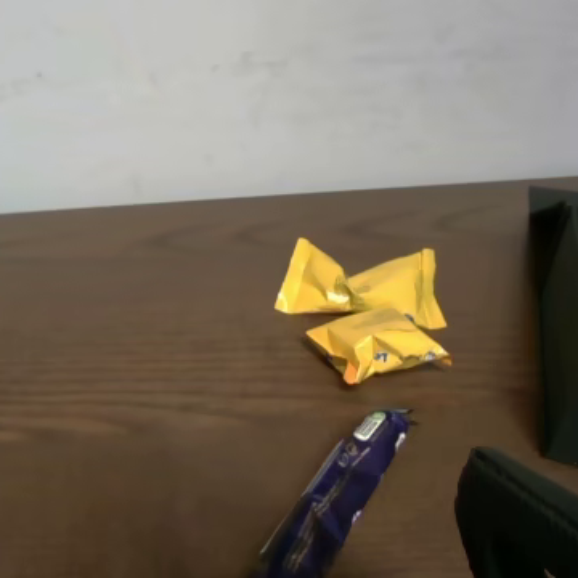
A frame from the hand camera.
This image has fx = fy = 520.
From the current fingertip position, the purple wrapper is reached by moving 6 cm to the right, 11 cm down and 10 cm forward.
